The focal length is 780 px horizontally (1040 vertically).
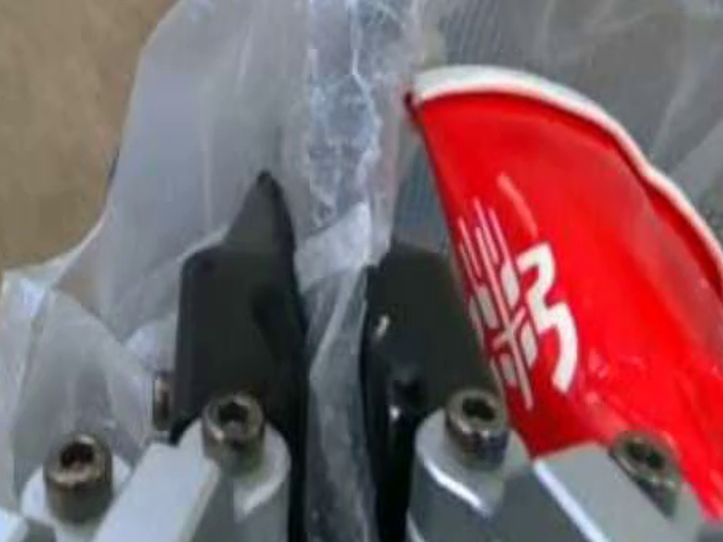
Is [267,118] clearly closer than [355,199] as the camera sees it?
No

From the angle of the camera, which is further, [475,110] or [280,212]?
[475,110]

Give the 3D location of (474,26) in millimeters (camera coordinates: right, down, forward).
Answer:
(25, -42, 182)

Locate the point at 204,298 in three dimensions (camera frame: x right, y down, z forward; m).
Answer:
(-0.023, 0.003, 0.110)

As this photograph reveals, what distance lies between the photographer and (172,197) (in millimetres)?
156

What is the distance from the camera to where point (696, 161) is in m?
0.225

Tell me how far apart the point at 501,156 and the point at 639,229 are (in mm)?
29

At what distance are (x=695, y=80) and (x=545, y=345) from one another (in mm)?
94

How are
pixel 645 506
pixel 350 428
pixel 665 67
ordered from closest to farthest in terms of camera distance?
pixel 645 506 → pixel 350 428 → pixel 665 67

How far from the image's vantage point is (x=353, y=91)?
0.124 m

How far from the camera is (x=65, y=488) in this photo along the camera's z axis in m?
0.086

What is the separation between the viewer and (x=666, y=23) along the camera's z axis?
20.5 centimetres

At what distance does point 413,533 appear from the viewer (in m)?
0.099

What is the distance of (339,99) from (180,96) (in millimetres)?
47

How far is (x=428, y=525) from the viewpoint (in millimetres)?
97

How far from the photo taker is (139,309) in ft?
0.517

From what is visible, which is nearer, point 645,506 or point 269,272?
point 645,506

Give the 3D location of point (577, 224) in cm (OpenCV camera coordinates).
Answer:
(4.0, -0.7, 15.6)

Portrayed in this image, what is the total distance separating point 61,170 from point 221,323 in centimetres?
46.9

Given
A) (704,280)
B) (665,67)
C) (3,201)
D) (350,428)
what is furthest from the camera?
(3,201)

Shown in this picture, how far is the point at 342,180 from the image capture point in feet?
0.400

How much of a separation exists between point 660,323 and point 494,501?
0.236ft
